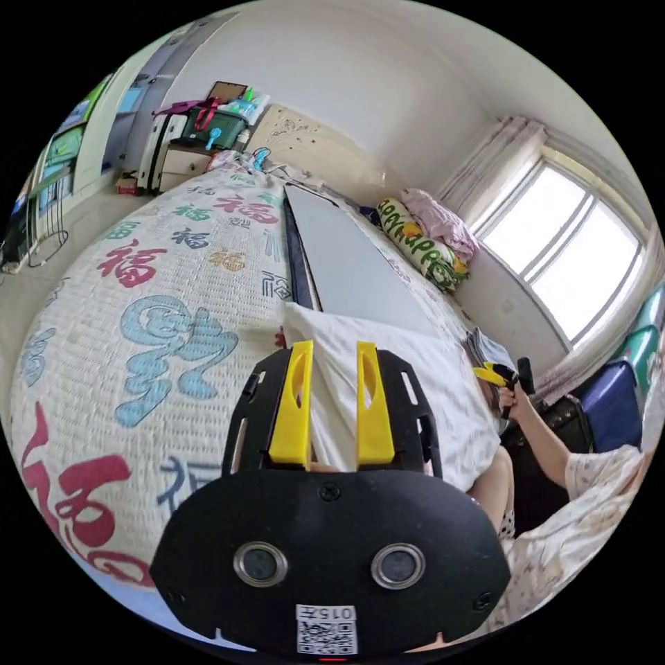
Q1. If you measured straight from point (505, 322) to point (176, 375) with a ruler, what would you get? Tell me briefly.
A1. They're about 187.5cm apart.

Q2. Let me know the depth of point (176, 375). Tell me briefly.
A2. That's 17.0cm.

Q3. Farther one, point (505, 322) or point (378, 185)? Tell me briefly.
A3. My answer is point (378, 185).

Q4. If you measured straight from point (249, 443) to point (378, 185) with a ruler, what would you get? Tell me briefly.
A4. Estimated: 248.9cm.

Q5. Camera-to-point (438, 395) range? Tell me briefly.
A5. It's 36.1cm away.

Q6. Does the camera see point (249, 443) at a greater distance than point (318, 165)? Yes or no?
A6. no

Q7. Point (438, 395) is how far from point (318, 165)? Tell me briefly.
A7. Roughly 216.2cm.

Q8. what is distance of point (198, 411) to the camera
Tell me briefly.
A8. I'd say 16.3cm.

